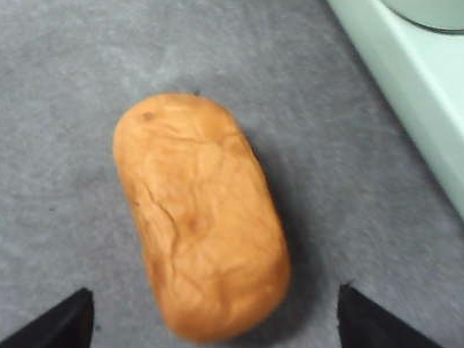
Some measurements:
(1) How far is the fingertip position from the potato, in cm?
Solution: I estimate 3.7 centimetres.
